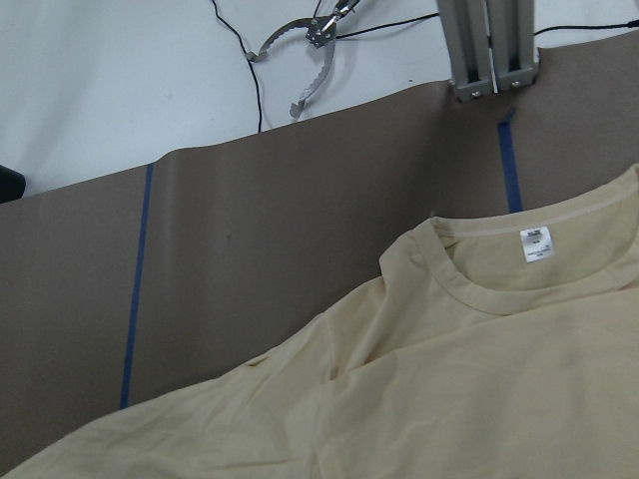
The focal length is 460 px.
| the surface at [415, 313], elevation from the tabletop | 0.0 in. |
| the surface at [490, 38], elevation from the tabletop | 2.9 in. |
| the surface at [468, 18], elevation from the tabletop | 4.0 in. |
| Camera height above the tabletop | 15.0 in. |
